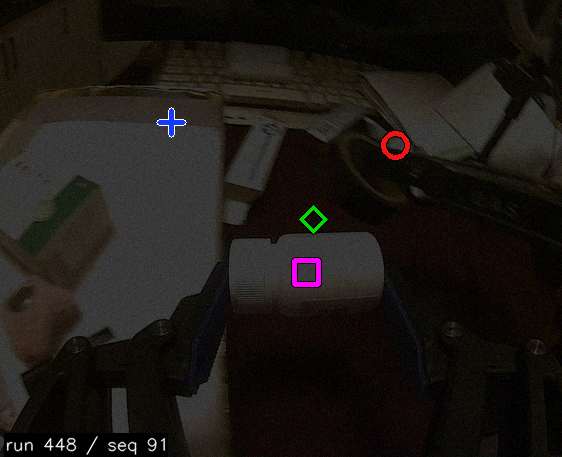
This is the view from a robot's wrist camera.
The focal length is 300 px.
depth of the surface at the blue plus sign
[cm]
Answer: 30.1 cm
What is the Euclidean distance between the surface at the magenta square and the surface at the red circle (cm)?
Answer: 25.5 cm
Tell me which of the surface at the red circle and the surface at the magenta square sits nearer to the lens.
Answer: The surface at the magenta square
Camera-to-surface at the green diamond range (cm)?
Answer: 25.8 cm
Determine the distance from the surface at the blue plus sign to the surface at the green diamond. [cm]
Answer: 18.7 cm
